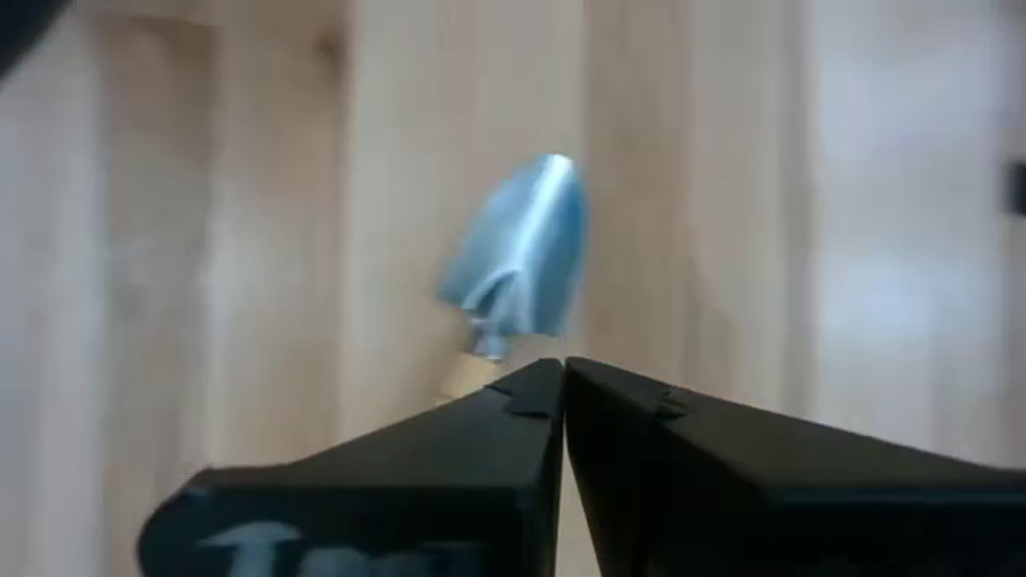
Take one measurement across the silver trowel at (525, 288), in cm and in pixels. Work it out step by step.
Real span ≈ 4.6 cm
Edges: (453, 260), (569, 305)
Span in the image = √((569 - 453)² + (305 - 260)²) = 124 px
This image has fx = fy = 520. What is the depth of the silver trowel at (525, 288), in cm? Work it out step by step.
Distance from the camera = focal length · real span / span in the image = 520 · 4.6 / 124 = 19.3 cm
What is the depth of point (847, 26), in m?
0.233
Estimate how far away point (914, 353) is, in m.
0.234
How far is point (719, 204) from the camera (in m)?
0.216
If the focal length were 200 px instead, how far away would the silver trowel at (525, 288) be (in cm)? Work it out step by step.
Distance from the camera = focal length · real span / span in the image = 200 · 4.6 / 124 = 7.4 cm
